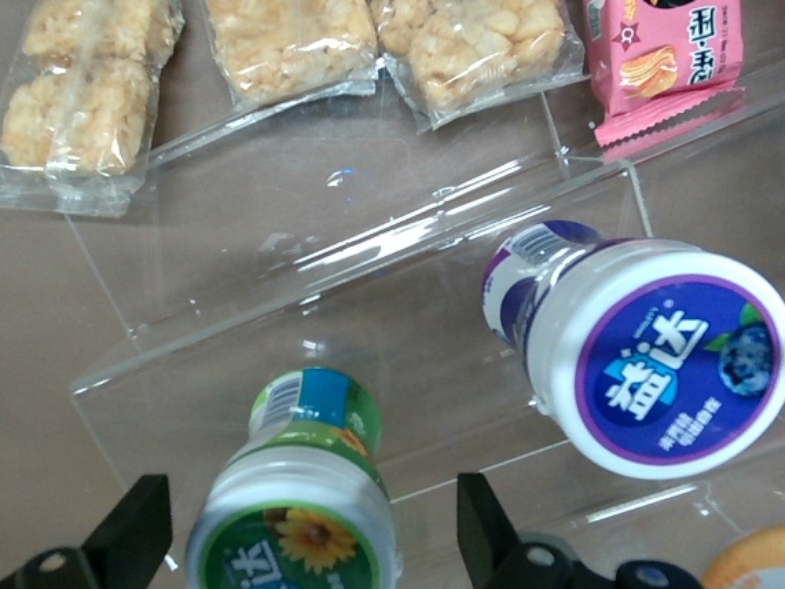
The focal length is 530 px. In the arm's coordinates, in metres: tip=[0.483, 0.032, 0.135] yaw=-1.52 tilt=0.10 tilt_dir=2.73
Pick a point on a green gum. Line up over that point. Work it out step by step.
Green gum: pixel (296, 523)
Where the gripper would land: (317, 482)
Error right in the image: about -0.002 m
Error up in the image: about 0.004 m
Image right, in the arm's axes = (cos(yaw), sin(yaw)) = (cos(-1.52), sin(-1.52)) = (0.051, -0.999)
Image up, in the arm's axes = (-sin(yaw), cos(yaw)) = (0.999, 0.051)
Move = error right * image right + error up * image up = -0.002 * (0.051, -0.999) + 0.004 * (0.999, 0.051) = (0.004, 0.002) m
Goal = tip + move = (0.483, 0.032) + (0.004, 0.002) = (0.487, 0.034) m
Distance to move = sqrt(0.004^2 + 0.002^2) = 0.004 m
Already lined up (within 0.02 m)? 0.004 < 0.02, so yes
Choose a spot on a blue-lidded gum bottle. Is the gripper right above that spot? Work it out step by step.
Blue-lidded gum bottle: pixel (642, 348)
Where the gripper would land: (317, 482)
Error right in the image: about 0.077 m
Error up in the image: about 0.049 m
Image right, in the arm's axes = (cos(yaw), sin(yaw)) = (cos(-1.52), sin(-1.52)) = (0.051, -0.999)
Image up, in the arm's axes = (-sin(yaw), cos(yaw)) = (0.999, 0.051)
Move = error right * image right + error up * image up = 0.077 * (0.051, -0.999) + 0.049 * (0.999, 0.051) = (0.053, -0.074) m
Goal = tip + move = (0.483, 0.032) + (0.053, -0.074) = (0.536, -0.042) m
Distance to move = sqrt(0.053^2 + (-0.074)^2) = 0.091 m
Lined up (within 0.02 m)? 0.091 >= 0.02, so no
